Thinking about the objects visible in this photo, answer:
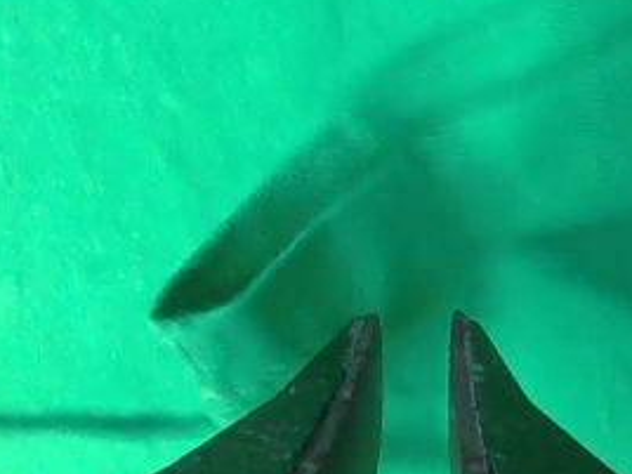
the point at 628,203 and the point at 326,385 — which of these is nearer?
the point at 326,385

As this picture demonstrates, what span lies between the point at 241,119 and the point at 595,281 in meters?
0.075

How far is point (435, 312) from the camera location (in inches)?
6.89

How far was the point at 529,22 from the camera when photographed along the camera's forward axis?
0.474 feet

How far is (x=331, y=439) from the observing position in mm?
96

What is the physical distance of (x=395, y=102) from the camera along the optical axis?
16.3 cm

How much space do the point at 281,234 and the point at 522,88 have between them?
60mm

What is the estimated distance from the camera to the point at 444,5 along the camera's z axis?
0.496 feet

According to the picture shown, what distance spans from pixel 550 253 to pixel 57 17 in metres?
0.113

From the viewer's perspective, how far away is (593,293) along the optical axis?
0.156 m

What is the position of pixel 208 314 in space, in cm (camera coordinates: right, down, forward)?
(-2.2, 1.7, 20.4)

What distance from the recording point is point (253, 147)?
0.604 feet

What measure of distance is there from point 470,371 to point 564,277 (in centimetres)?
4.8

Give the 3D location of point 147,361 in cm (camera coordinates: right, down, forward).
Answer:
(-3.9, 2.9, 22.5)

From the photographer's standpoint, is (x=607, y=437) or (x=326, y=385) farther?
(x=607, y=437)

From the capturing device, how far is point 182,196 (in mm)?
199

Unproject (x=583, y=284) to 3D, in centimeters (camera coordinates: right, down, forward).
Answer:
(4.6, 0.8, 15.6)

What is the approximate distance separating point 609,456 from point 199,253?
0.306 ft

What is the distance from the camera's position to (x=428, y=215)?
0.167 m

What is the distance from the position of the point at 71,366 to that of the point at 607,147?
0.151 m
